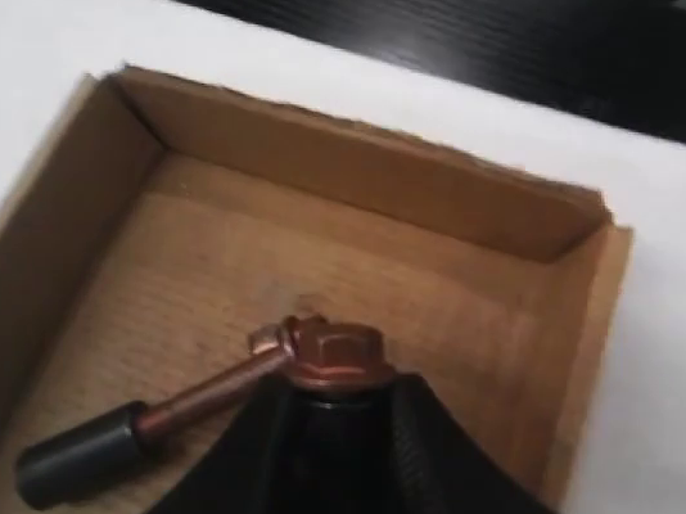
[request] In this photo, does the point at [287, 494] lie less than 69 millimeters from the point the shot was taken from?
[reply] no
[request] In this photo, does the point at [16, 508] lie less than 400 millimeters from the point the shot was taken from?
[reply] yes
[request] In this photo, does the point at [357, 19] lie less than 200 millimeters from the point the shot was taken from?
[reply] no
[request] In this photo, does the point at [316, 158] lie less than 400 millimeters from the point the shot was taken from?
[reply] yes
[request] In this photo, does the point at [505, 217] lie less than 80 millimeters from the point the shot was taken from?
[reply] no
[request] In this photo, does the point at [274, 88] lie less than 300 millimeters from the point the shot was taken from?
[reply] yes
